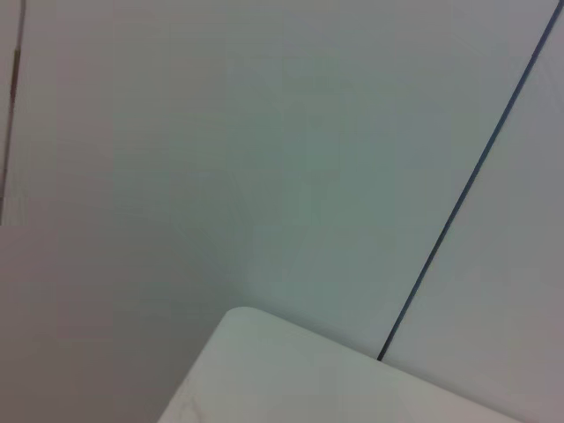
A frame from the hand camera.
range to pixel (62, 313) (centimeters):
56
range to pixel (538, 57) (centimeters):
39
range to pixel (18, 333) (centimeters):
58
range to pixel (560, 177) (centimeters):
42
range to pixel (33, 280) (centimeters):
55
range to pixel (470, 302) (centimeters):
47
